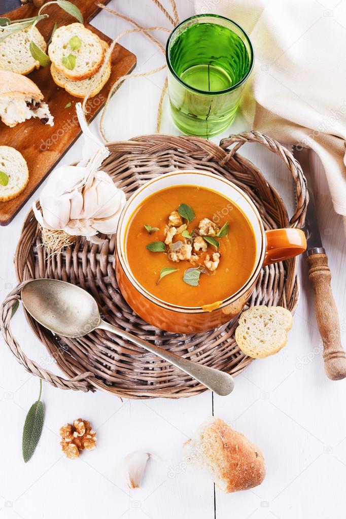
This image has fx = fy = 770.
Size comparison between the crusty bread roll @ (226, 456) and the green drinking glass, please. Which is bigger?
a) the green drinking glass
b) the crusty bread roll
a
Any idea how wide the orange soup bowl @ (232, 299) is?
a) 57 mm
b) 28 mm
c) 244 mm
d) 118 mm
d
Before I go further, how long is the sage leaf garnish @ (33, 427)?
a) 72 mm
b) 40 mm
c) 130 mm
d) 236 mm
a
Looking at the sliced baguette @ (84, 83), how wide is it?
a) 52 mm
b) 97 mm
c) 28 mm
d) 15 mm
a
